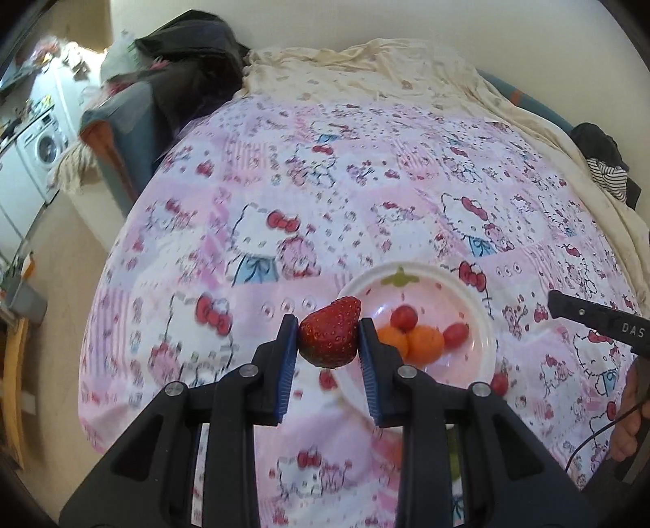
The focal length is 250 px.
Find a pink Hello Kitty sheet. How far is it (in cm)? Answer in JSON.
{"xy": [325, 183], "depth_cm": 39.3}
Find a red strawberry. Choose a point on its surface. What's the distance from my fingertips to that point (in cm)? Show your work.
Where the fingertips would meet: at (326, 326), depth ≈ 13.1 cm
Red strawberry: at (330, 333), depth ≈ 10.8 cm
Forward = object depth − fingertip depth = 10.8 − 13.1 = -2.3 cm
Right of the fingertips ≈ 0.2 cm
Down from the fingertips ≈ -0.3 cm
Distance = √(forward² + right² + down²) = √((-2.3)² + 0.2² + (-0.3)²) = 2.3 cm
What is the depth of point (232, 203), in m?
0.33
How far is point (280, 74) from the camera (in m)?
0.86
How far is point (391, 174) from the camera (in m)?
0.42
